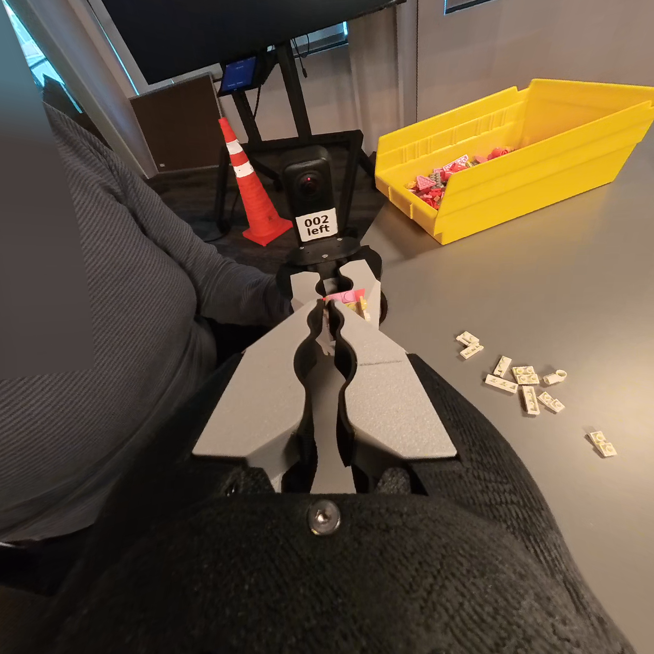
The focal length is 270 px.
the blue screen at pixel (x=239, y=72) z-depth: 141 cm
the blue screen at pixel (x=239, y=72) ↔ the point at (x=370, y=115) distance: 140 cm
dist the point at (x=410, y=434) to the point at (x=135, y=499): 6 cm
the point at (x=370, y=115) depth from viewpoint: 240 cm
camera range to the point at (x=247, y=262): 181 cm
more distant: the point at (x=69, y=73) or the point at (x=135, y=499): The point at (x=69, y=73)
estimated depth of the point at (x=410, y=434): 7 cm
